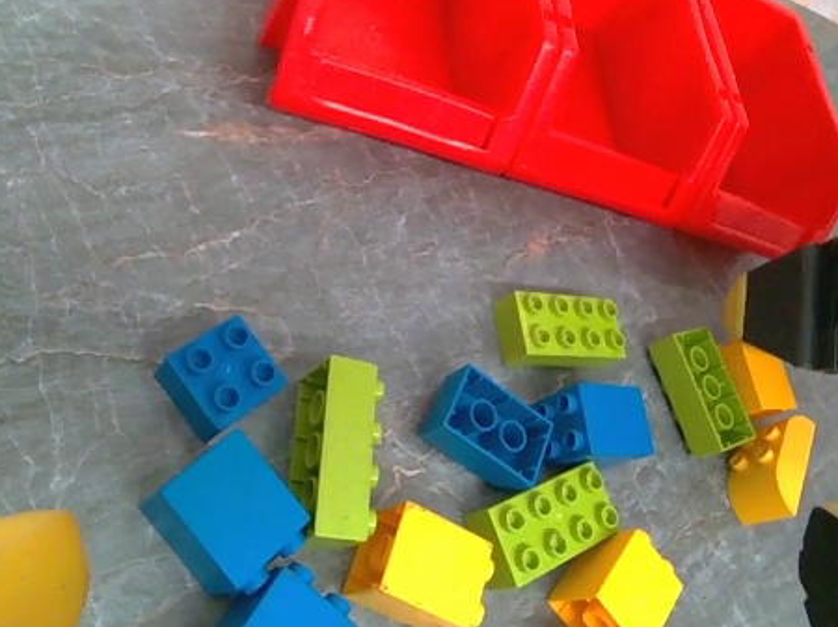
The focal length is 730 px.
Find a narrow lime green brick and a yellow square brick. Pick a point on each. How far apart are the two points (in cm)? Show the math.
Narrow lime green brick: pixel (546, 328), depth ~ 33.9 cm
Yellow square brick: pixel (423, 570), depth ~ 25.0 cm
Difference in the image plane ~ 9.5 cm
Depth difference = 33.9 - 25.0 = 8.9 cm
Total distance = sqrt(difference in the image plane**2 + depth difference**2) = sqrt(9.5**2 + 8.9**2) = 13.0 cm
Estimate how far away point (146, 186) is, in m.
0.290
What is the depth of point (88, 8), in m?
0.310
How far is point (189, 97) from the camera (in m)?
0.318
